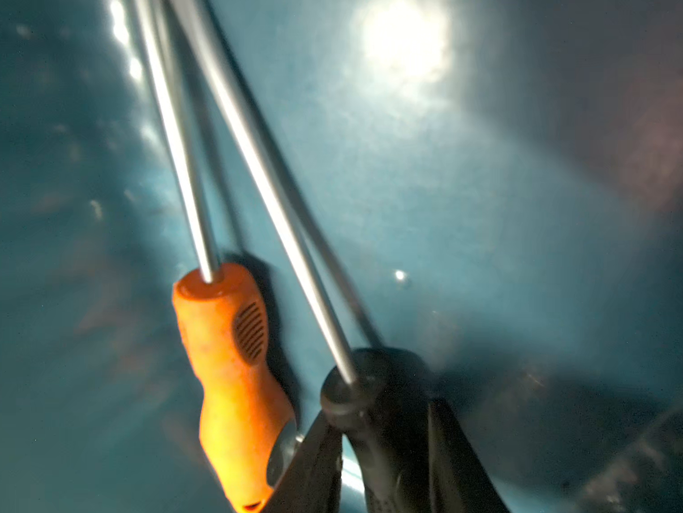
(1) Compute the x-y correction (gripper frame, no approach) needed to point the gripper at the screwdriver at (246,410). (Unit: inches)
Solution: left 1.8 and up 0.1
